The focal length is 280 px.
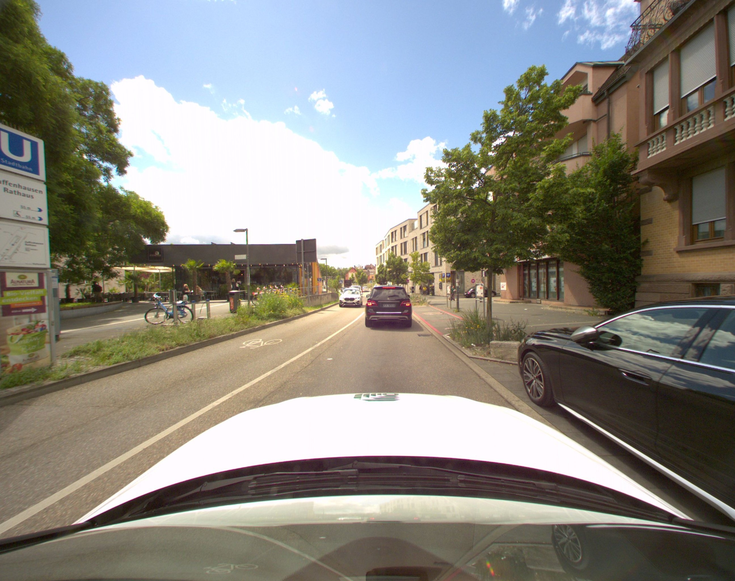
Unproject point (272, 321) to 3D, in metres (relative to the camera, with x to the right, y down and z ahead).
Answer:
(-4.30, 1.37, 11.81)

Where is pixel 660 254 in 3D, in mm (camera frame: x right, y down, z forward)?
(9566, -1121, 9137)

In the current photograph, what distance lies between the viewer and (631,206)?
11.5 m

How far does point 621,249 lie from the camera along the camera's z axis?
32.7ft

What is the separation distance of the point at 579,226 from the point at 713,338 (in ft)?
36.1

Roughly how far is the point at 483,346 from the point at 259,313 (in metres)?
9.87

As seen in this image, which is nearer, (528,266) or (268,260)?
(528,266)

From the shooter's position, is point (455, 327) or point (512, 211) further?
point (455, 327)

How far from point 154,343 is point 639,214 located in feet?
52.8

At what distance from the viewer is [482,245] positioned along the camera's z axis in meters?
6.94

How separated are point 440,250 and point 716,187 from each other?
25.8 ft

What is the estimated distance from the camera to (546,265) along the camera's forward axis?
58.4ft

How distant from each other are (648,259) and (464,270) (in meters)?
7.59

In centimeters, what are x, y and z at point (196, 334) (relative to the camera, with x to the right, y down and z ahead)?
(-496, 128, 775)

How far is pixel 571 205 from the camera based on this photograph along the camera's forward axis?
217 inches

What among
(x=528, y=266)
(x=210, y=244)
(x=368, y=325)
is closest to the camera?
(x=368, y=325)

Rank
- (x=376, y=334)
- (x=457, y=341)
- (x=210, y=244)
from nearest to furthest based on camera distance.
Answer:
(x=457, y=341), (x=376, y=334), (x=210, y=244)

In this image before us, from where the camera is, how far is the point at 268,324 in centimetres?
1110

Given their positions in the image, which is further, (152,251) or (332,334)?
(152,251)

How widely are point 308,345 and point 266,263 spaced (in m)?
20.2

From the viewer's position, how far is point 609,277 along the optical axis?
10360 millimetres

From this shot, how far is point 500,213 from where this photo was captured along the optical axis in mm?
6247

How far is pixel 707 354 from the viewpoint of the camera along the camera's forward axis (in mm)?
1876
